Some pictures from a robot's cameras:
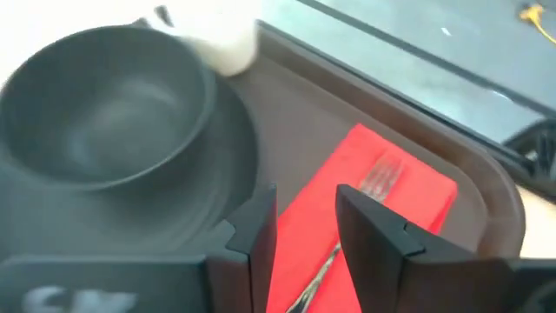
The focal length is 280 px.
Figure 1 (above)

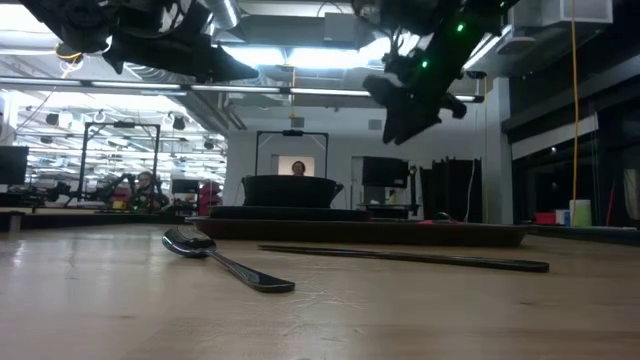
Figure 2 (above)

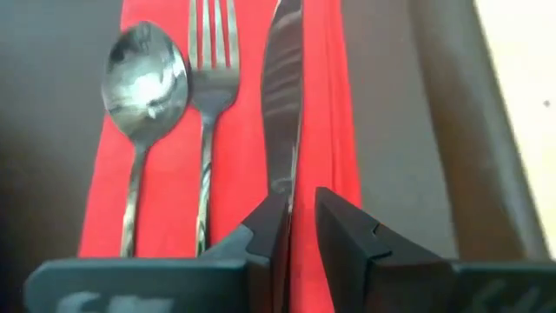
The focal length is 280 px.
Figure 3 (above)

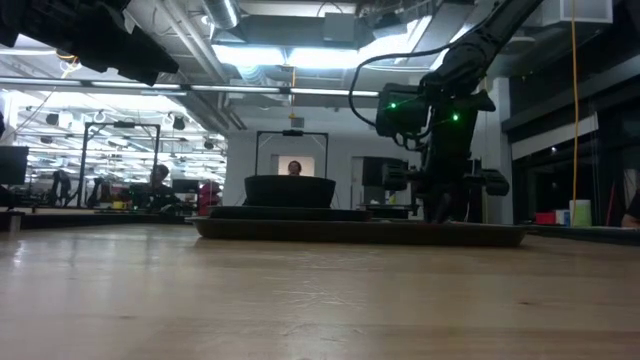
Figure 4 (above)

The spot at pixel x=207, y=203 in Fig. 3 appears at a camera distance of 120 mm.
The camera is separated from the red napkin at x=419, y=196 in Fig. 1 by 262 mm.
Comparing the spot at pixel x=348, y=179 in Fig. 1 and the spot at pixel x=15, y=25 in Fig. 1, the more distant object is the spot at pixel x=15, y=25 in Fig. 1.
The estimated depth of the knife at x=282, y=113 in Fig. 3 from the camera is 126 mm.
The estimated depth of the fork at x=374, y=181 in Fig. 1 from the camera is 268 mm.
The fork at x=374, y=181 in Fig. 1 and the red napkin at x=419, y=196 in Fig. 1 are 43 mm apart.
